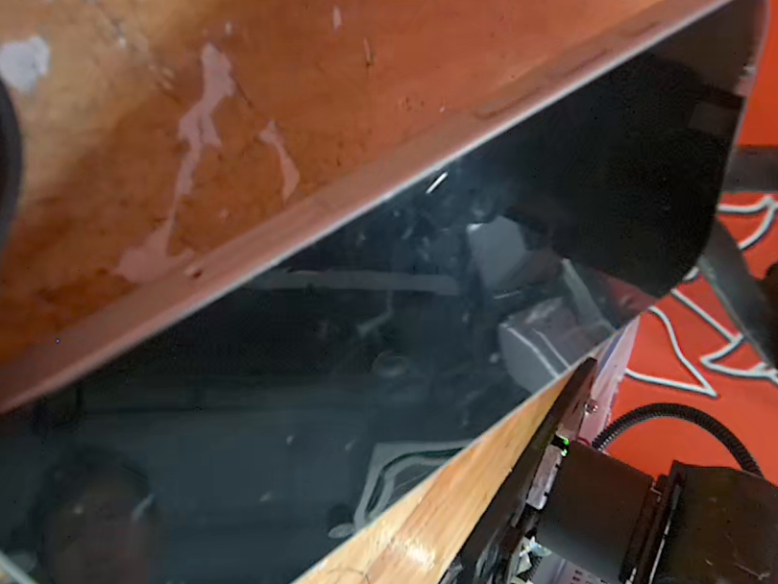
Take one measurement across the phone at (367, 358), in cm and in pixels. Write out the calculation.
Actual size ≈ 14.1 cm
Edges: (2, 566), (729, 154)
Apparent size = √((729 − 2)² + (566 − 154)²) = 836 px
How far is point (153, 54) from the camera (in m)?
0.083
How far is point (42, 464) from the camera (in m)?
0.078
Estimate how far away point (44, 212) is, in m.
0.077
